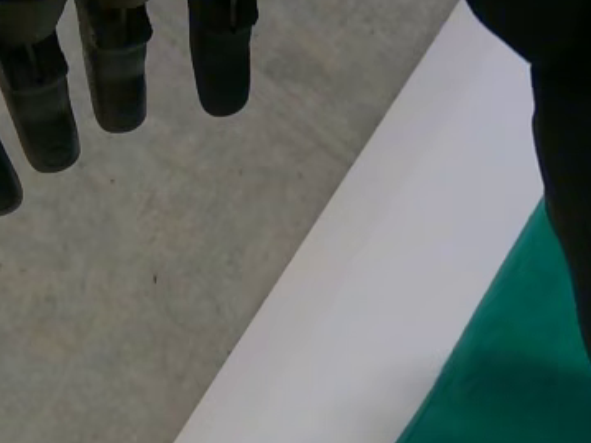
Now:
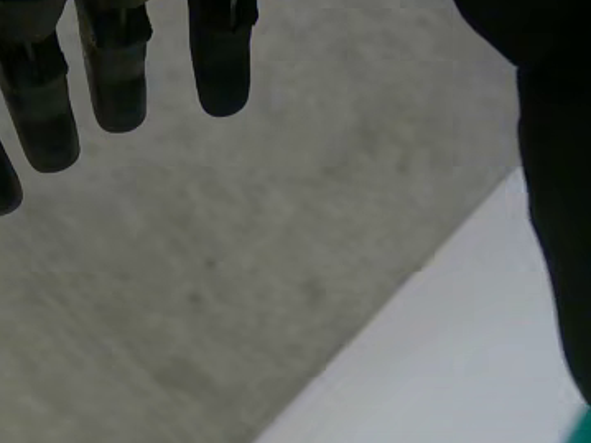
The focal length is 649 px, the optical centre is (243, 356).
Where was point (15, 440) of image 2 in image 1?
[146, 164]
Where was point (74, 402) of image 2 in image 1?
[193, 114]
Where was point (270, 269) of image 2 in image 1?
out of view
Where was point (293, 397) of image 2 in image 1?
[414, 67]
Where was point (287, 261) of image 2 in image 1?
out of view
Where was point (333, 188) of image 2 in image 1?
out of view
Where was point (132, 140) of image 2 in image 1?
out of view
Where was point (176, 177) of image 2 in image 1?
out of view
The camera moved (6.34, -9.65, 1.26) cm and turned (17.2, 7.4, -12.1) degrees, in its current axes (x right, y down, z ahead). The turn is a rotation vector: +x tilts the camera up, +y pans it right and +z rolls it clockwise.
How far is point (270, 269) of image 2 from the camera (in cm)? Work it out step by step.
Same point in image 1: out of view, so can't triangulate
Depth by eye: about 70.0 cm
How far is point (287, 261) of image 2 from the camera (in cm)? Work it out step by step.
Same point in image 1: out of view, so can't triangulate
Depth by eye: about 70.8 cm
